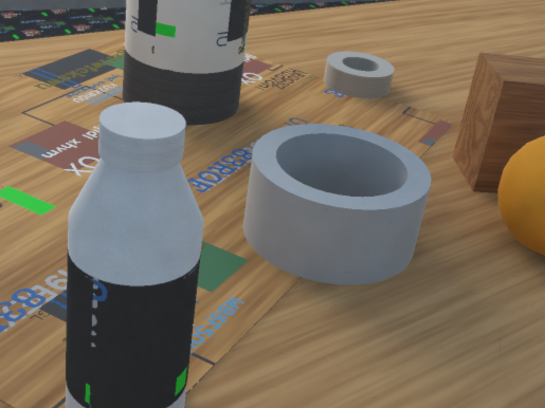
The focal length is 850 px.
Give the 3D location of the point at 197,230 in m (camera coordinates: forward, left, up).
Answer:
(0.314, 0.028, -0.010)

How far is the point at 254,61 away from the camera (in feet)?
2.416

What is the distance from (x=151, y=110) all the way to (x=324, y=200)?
0.508 feet

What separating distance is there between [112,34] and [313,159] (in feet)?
1.018

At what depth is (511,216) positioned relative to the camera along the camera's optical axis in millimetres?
499

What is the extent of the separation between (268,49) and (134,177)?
19.52 inches

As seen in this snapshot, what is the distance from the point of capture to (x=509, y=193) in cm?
49.7

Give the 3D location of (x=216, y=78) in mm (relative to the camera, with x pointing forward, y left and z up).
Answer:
(599, 40, 89)

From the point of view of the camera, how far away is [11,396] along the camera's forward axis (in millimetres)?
360

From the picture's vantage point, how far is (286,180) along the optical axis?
0.455 m

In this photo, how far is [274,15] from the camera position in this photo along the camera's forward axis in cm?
86.1

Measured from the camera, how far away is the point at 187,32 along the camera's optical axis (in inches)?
22.57

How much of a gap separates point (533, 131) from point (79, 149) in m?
0.300

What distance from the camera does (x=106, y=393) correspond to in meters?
0.331

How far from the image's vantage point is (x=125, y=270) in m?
0.301

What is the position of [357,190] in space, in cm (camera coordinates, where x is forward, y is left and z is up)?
(52.8, -5.3, 0.8)
